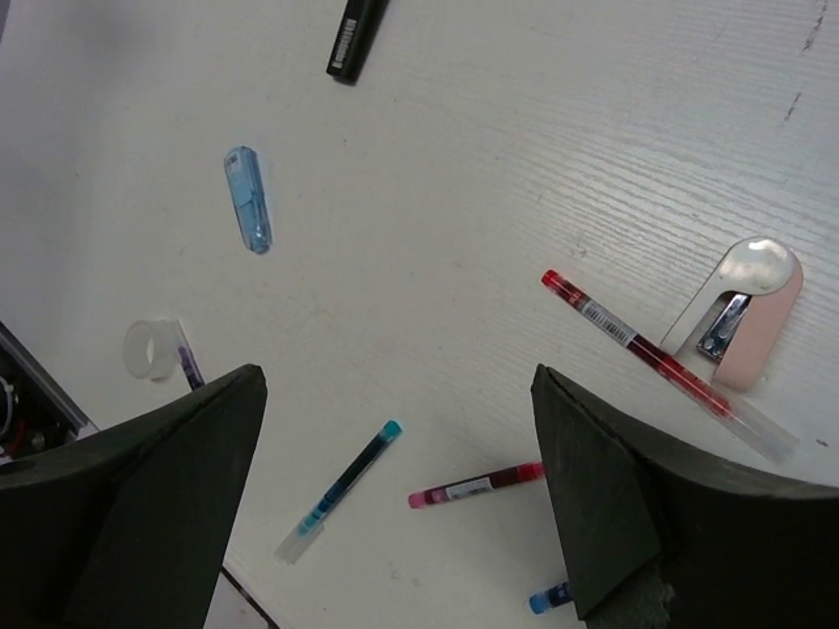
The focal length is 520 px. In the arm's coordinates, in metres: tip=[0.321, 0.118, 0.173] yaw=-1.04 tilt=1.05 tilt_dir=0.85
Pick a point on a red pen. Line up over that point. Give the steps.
Red pen: at (736, 413)
Where the gripper would land: (546, 373)
Gap right in the image ~ 0.092 m
Gap up in the image ~ -0.018 m
Image right, in the arm's axes = (cos(yaw), sin(yaw)) = (cos(-1.04), sin(-1.04)) = (0.506, -0.862)
Image up, in the arm's axes = (-sin(yaw), cos(yaw)) = (0.862, 0.506)
Move = gap right * image right + gap up * image up = 0.092 * (0.506, -0.862) + (-0.018) * (0.862, 0.506) = (0.031, -0.088) m
Goal = tip + move = (0.321, 0.118) + (0.031, -0.088) = (0.352, 0.030) m
Length of the move = sqrt(0.031**2 + (-0.088)**2) = 0.093 m
Lined up already (within 0.02 m)? 0.093 >= 0.02, so no
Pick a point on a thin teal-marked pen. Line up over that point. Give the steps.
Thin teal-marked pen: at (310, 527)
Where the gripper would land: (546, 373)
Gap right in the image ~ -0.168 m
Gap up in the image ~ -0.111 m
Image right, in the arm's axes = (cos(yaw), sin(yaw)) = (cos(-1.04), sin(-1.04)) = (0.506, -0.862)
Image up, in the arm's axes = (-sin(yaw), cos(yaw)) = (0.862, 0.506)
Move = gap right * image right + gap up * image up = -0.168 * (0.506, -0.862) + (-0.111) * (0.862, 0.506) = (-0.181, 0.089) m
Goal = tip + move = (0.321, 0.118) + (-0.181, 0.089) = (0.140, 0.207) m
Length of the move = sqrt((-0.181)**2 + 0.089**2) = 0.202 m
Lined up already (within 0.02 m)? 0.202 >= 0.02, so no
